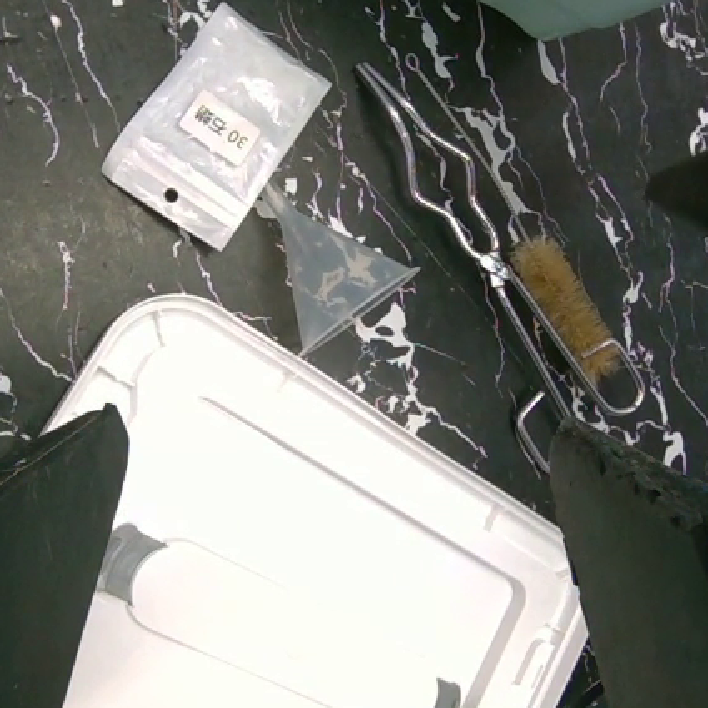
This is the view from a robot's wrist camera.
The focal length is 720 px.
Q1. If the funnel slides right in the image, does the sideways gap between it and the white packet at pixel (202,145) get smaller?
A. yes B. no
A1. B

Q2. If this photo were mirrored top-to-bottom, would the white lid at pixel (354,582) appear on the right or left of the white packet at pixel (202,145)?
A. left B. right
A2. B

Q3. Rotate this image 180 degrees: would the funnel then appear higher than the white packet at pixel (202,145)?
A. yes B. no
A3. A

